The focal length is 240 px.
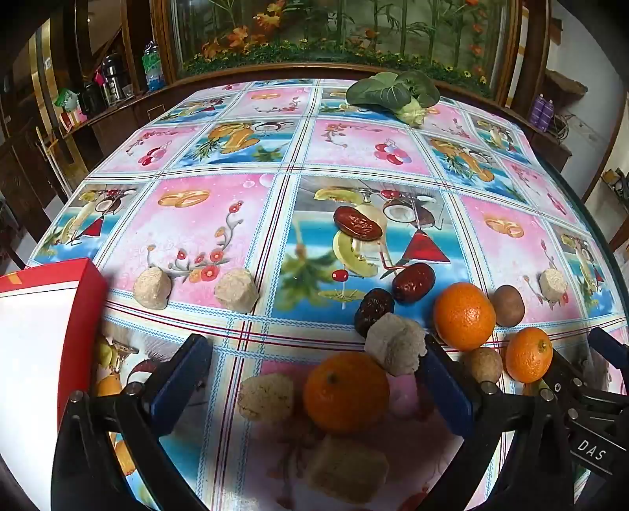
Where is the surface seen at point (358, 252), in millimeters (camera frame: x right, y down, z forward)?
(29, -8, 149)

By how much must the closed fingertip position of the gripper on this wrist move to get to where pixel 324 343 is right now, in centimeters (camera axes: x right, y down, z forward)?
(0.7, 0.3, -1.5)

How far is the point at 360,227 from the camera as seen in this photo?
0.15 meters

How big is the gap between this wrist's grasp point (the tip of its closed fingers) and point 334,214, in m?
0.07

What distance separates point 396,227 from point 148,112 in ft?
4.78

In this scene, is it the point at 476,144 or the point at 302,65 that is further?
the point at 302,65

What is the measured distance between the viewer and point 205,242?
154 mm

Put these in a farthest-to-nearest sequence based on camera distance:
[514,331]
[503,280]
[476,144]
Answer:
[476,144], [503,280], [514,331]

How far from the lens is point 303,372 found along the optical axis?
107 mm

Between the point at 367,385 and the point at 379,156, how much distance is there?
0.22 m

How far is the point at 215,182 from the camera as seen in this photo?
19.5 cm

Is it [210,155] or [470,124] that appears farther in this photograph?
[470,124]

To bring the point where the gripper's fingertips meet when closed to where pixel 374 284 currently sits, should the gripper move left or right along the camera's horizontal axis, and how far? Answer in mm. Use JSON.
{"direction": "right", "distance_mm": 36}

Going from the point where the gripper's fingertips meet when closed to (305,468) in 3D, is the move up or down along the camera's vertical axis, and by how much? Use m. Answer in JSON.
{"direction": "down", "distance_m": 0.053}

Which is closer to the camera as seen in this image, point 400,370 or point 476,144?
point 400,370

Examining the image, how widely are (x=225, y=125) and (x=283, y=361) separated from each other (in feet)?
1.04

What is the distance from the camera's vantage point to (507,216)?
17.9cm

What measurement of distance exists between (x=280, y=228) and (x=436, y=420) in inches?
5.82

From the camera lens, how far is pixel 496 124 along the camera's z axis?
33.3 cm

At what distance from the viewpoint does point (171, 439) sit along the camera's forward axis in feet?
0.26

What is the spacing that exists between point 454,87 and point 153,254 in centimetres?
138.3

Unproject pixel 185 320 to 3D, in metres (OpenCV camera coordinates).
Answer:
(-0.070, 0.030, 0.120)

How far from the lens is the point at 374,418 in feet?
0.24

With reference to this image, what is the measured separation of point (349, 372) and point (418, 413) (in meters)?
0.05

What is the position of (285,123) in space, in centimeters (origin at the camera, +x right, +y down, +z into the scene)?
(-3.5, -18.7, 27.7)

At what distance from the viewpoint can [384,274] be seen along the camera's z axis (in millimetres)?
140

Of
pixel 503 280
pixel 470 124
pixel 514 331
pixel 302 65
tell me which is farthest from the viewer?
pixel 302 65
